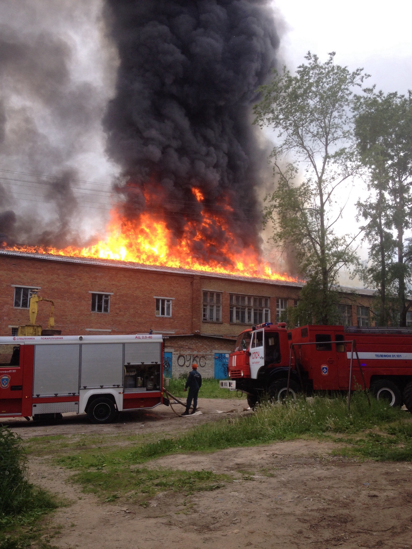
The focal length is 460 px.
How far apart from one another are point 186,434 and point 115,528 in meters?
5.49

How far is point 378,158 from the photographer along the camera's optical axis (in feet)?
83.7

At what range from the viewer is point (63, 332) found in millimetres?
26469

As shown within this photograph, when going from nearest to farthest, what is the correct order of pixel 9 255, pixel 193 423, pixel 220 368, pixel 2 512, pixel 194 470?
pixel 2 512
pixel 194 470
pixel 193 423
pixel 9 255
pixel 220 368

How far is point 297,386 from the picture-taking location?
1320cm

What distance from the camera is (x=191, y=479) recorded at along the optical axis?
257 inches

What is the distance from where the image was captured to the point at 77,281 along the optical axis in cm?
2733

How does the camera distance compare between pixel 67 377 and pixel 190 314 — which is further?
pixel 190 314

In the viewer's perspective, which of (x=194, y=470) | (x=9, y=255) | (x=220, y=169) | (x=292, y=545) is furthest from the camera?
(x=220, y=169)

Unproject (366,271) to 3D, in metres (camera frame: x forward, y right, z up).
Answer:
(26.98, 9.50, 0.17)

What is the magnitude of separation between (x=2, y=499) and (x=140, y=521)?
165 centimetres

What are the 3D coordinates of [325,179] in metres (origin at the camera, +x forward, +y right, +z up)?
(25.45, 6.70, 5.30)

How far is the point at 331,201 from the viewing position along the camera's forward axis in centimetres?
2525

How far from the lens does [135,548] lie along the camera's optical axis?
4414 mm

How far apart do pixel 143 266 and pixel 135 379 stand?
16955 mm

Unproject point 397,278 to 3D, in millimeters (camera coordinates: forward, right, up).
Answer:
(26594, 11195, -212)

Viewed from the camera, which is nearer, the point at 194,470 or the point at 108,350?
the point at 194,470

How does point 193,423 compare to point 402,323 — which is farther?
point 402,323

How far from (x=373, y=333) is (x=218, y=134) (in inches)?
1166

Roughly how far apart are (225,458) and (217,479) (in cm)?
136

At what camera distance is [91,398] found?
13523 mm

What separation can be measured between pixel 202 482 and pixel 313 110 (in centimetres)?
2373

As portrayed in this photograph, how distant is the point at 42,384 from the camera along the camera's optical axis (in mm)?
13031
